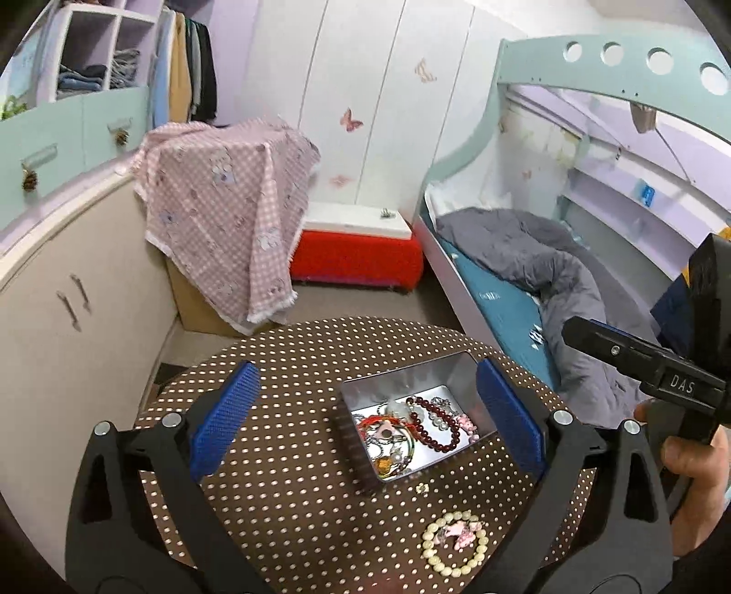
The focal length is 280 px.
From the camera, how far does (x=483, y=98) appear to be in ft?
4.245

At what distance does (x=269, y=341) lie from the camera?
320 millimetres

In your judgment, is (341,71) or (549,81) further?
(341,71)

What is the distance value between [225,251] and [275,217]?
225 millimetres

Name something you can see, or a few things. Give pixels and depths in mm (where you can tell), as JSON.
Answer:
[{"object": "round brown dotted table", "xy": [297, 356], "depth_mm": 311}, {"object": "bed", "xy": [525, 283], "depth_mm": 1077}, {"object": "pink checked cloth", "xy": [228, 219], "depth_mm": 812}, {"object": "cabinet", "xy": [68, 292]}, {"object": "pink charm", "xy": [460, 538]}, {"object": "silver tin box", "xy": [361, 388], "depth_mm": 237}]

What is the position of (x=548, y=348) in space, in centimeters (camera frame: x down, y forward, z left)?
(22.9, 81.7, -62.9)

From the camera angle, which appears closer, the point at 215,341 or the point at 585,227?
the point at 215,341

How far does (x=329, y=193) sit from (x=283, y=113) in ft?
1.768

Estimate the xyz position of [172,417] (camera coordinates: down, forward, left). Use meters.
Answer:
(0.041, 0.064, 0.059)

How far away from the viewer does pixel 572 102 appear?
3.097 ft

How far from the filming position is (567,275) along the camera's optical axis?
0.873m

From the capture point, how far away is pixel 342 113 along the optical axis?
4.259 ft

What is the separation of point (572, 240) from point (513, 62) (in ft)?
3.507

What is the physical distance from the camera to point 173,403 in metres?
0.219

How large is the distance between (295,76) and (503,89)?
1176 millimetres

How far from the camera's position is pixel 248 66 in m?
1.035

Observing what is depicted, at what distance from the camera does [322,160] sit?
4.719 feet

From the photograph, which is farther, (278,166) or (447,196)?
(447,196)
